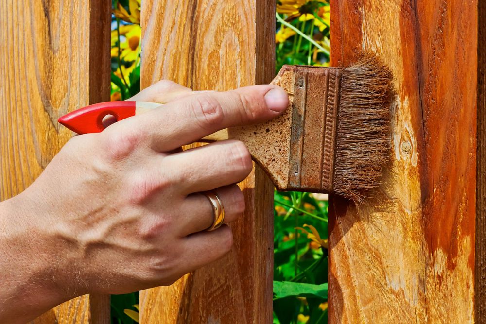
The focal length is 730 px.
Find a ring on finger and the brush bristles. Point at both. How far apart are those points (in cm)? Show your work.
Ring on finger: pixel (216, 210), depth ≈ 41.1 cm
Brush bristles: pixel (362, 127), depth ≈ 41.4 cm
Gap in the image plane ≈ 9.6 cm
Depth gap = 41.4 - 41.1 = 0.3 cm
Distance = √(gap in the image plane² + depth gap²) = √(9.6² + 0.3²) = 9.6 cm
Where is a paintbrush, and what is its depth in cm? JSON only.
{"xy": [306, 131], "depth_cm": 41.1}
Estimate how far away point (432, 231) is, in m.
0.403
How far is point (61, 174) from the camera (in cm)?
41.2
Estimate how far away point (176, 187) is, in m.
0.399
